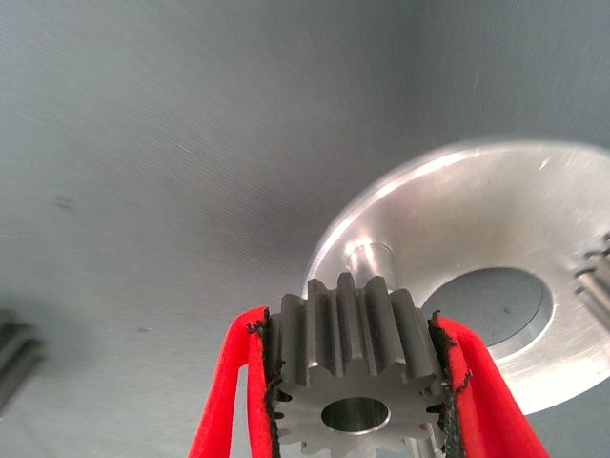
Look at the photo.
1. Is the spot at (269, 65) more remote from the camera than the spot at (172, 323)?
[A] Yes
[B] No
B
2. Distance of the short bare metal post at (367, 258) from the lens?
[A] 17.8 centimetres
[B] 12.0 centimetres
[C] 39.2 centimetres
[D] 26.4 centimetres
B
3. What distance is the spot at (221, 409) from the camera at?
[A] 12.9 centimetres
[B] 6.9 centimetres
B
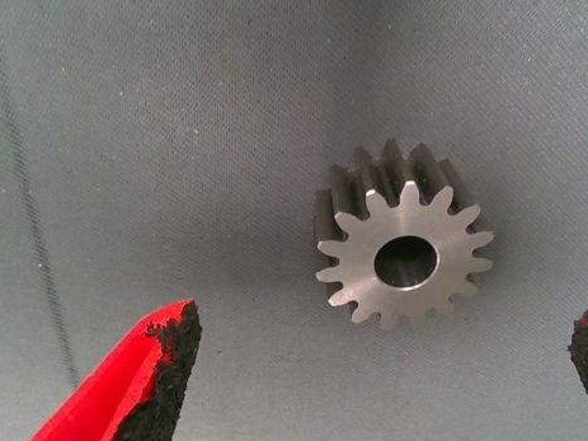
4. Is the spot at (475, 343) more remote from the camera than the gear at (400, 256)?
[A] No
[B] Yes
B
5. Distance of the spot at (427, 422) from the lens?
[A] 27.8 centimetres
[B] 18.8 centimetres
B
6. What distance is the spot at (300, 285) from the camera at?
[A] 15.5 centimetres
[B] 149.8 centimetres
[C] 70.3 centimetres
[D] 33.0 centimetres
A
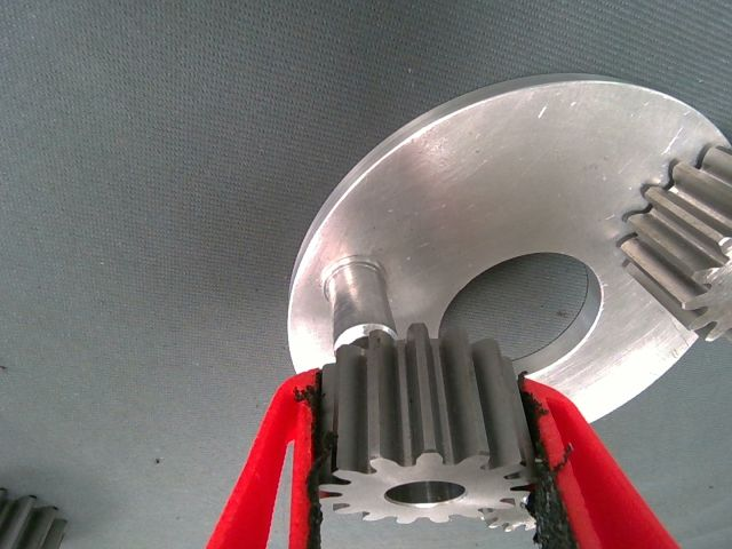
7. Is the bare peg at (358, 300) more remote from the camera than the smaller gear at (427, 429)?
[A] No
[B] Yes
B
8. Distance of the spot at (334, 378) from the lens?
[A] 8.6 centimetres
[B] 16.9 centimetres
A
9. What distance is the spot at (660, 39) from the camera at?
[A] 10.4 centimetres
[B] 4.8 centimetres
A
